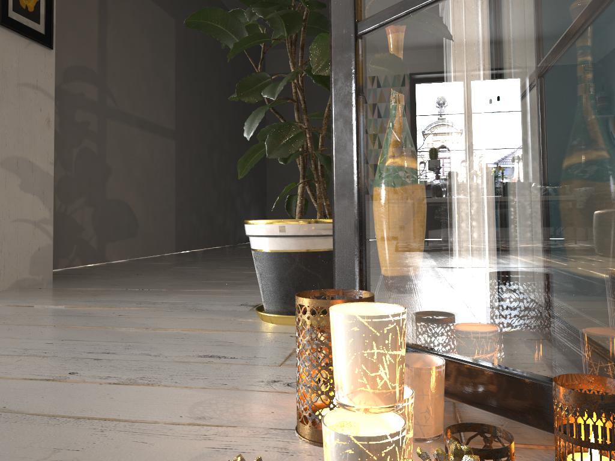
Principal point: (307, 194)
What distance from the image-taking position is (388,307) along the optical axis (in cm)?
59

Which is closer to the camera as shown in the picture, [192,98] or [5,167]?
[5,167]

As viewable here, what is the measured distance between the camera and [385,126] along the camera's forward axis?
37.9 inches

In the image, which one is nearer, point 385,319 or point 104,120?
point 385,319

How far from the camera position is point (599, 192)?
65cm

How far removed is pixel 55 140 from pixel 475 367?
327 centimetres

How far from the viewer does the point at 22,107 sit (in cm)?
250

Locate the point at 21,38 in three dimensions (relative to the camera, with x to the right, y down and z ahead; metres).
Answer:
(-1.35, -0.73, 2.51)

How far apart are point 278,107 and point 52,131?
578 centimetres

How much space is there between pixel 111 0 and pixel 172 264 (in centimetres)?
209

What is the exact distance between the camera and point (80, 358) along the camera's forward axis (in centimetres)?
114

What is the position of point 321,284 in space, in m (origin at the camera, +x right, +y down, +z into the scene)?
(0.04, 0.25, 1.49)

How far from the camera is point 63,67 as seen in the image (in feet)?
11.5

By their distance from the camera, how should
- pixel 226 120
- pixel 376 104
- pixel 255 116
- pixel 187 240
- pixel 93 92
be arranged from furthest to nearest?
pixel 226 120, pixel 187 240, pixel 93 92, pixel 255 116, pixel 376 104

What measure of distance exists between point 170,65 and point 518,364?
15.9 feet

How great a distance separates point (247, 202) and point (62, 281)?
15.3 ft

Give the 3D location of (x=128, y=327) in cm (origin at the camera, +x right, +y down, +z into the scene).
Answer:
(-50, 37, 148)

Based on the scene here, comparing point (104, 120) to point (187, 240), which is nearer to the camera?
point (104, 120)

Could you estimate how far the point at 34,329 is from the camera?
1474 millimetres

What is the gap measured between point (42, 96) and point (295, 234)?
1852 millimetres

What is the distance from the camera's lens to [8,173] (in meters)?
2.41

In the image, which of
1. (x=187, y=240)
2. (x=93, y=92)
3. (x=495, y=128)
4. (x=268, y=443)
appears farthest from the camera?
(x=187, y=240)

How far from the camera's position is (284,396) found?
0.88 meters
